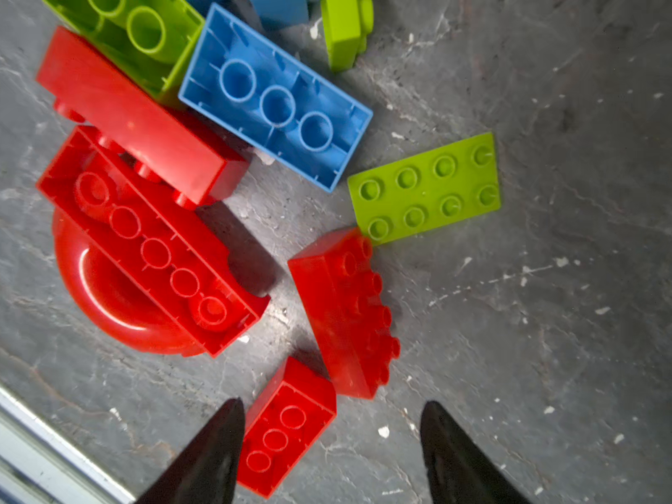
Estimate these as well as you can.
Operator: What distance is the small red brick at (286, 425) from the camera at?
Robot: 5.6 in
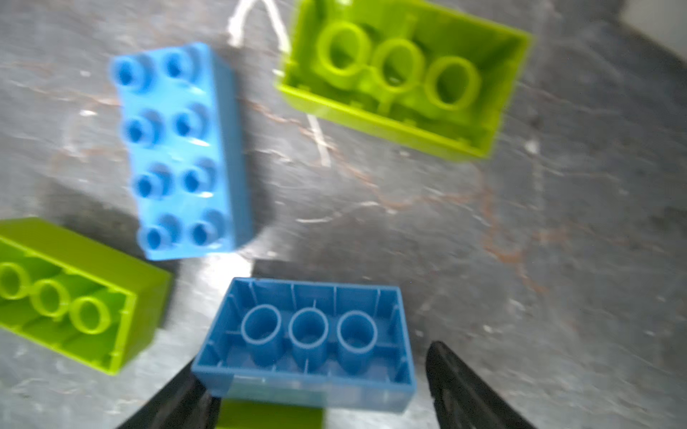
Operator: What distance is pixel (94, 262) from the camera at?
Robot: 3.5 in
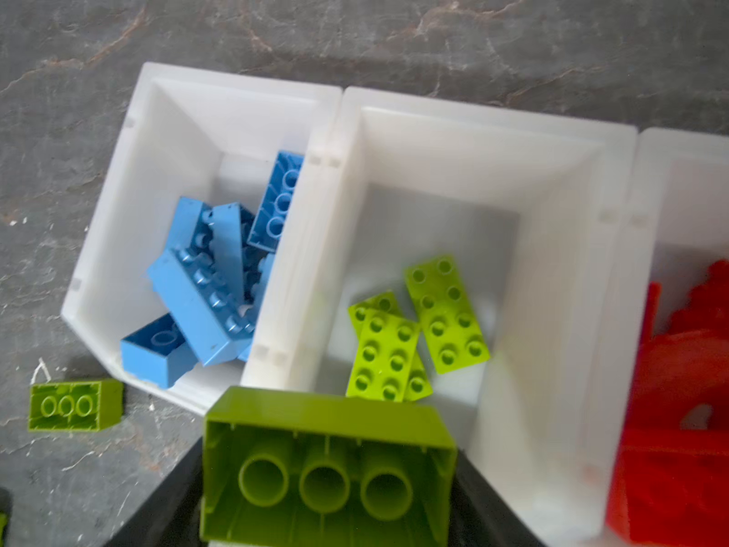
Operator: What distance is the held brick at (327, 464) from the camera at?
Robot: 2.9 in
